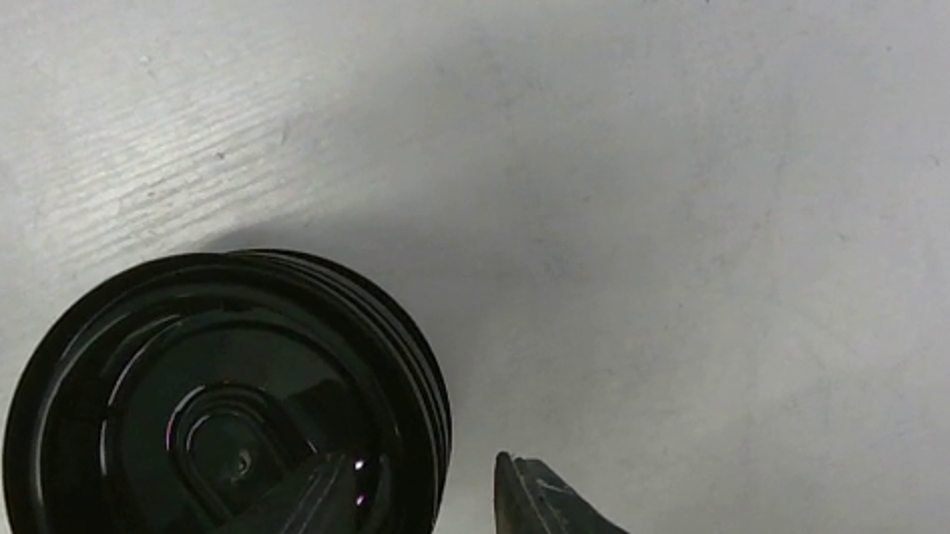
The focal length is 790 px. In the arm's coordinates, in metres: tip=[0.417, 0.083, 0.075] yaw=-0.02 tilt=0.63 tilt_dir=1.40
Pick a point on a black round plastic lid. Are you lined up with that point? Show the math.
Black round plastic lid: pixel (193, 380)
Spot straight below the gripper: (408, 424)
Gap right in the picture ≈ -0.045 m
Gap up in the picture ≈ 0.003 m
Picture right, in the arm's axes = (cos(yaw), sin(yaw)) = (cos(-0.02), sin(-0.02)) = (1.000, -0.020)
Picture up, in the arm's axes = (-sin(yaw), cos(yaw)) = (0.020, 1.000)
Move = gap right × picture right + gap up × picture up = -0.045 × (1.000, -0.020) + 0.003 × (0.020, 1.000) = (-0.045, 0.004) m
Target = tip + move = (0.417, 0.083) + (-0.045, 0.004) = (0.372, 0.087) m
Distance to move = √((-0.045)² + 0.004²) = 0.045 m
Lined up (within 0.02 m)? 0.045 ≥ 0.02, so no
